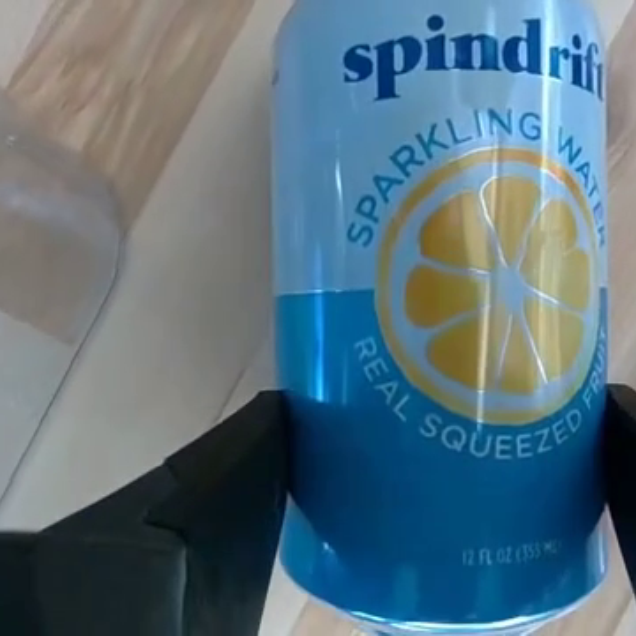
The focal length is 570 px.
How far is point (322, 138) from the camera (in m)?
0.09
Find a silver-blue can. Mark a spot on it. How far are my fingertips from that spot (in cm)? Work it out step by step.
Where the fingertips would meet: pixel (425, 417), depth ≈ 10.9 cm
Silver-blue can: pixel (440, 94), depth ≈ 8.1 cm
Ahead = object depth - fingertip depth = 8.1 - 10.9 = -2.8 cm
Right of the fingertips ≈ -0.1 cm
Down from the fingertips ≈ -5.1 cm
Total distance = √(ahead² + right² + down²) = √((-2.8)² + (-0.1)² + (-5.1)²) = 5.8 cm
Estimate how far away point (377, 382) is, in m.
0.08
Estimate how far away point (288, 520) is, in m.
0.10
